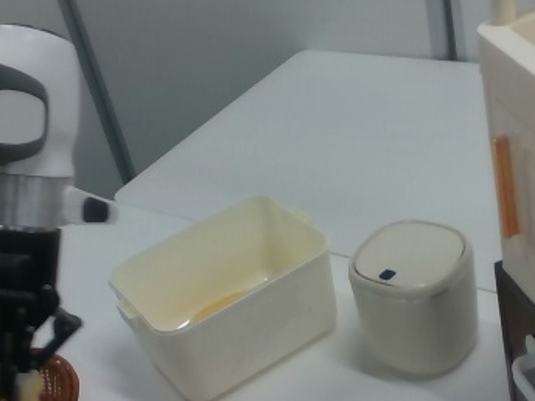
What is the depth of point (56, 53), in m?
0.849
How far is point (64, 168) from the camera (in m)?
0.875
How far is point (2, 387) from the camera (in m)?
0.903
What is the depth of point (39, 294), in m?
0.890
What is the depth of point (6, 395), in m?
0.913
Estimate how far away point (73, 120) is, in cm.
87.8
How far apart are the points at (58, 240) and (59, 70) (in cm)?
15.9
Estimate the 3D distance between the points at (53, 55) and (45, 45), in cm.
1.1
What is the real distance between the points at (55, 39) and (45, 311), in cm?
25.3
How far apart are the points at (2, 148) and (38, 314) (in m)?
0.183
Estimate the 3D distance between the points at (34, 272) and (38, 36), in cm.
21.4
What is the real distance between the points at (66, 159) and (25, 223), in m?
0.071
